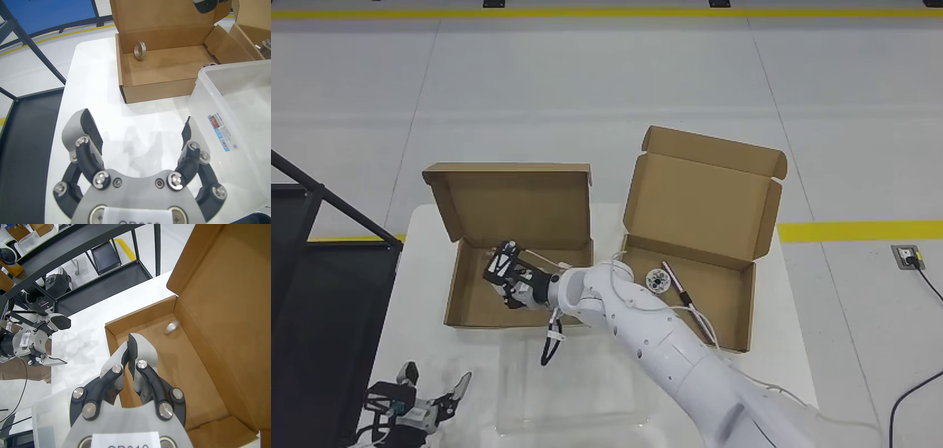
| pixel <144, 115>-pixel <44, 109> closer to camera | Pixel <144, 115>. |
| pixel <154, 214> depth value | 4.5 cm. |
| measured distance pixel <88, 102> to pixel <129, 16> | 26.1 cm. |
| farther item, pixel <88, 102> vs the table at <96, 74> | The table at <96, 74>. |
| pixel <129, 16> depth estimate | 26.5 cm. |
